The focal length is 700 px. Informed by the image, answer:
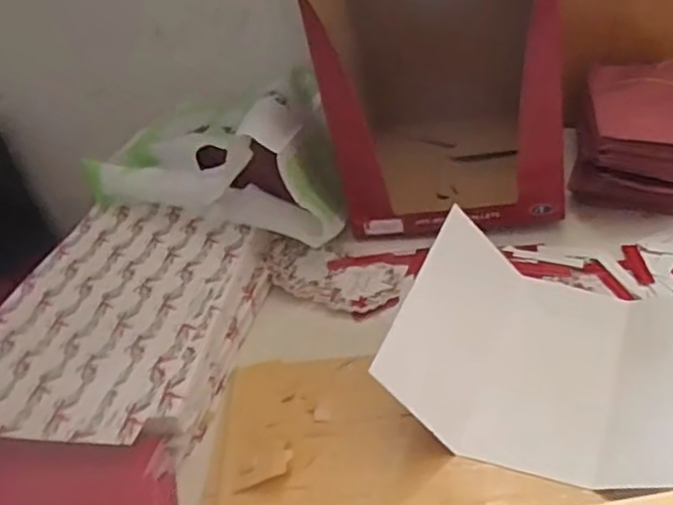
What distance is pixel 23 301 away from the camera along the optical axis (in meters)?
0.602

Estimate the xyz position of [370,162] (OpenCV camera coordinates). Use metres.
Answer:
(0.031, -0.079, 0.613)

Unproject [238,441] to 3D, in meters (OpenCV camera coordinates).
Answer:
(-0.064, 0.128, 0.496)

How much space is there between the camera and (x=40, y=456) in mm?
478

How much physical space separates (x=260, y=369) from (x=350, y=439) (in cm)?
10.1

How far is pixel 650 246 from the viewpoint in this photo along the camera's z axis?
0.600 metres

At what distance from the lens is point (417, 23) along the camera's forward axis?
77.6 centimetres

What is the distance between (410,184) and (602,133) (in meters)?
0.205

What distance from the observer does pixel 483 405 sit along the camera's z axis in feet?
1.526

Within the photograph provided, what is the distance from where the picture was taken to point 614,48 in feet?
2.392

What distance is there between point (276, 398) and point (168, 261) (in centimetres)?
17.0

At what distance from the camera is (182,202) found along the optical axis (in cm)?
69.7

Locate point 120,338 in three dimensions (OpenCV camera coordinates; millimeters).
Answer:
(-156, 63, 550)

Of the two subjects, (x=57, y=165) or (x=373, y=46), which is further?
(x=57, y=165)

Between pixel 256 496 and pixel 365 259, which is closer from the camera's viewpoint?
pixel 256 496

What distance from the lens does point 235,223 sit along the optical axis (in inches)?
25.67

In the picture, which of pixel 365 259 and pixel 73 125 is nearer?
pixel 365 259

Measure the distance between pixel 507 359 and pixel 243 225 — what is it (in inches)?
11.01

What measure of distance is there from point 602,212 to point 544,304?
7.40 inches

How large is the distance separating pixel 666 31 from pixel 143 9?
634 millimetres

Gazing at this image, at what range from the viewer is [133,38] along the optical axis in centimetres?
93.8

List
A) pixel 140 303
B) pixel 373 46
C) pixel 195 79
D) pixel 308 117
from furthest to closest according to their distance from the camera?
pixel 195 79
pixel 373 46
pixel 308 117
pixel 140 303

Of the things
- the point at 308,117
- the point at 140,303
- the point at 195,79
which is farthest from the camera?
the point at 195,79
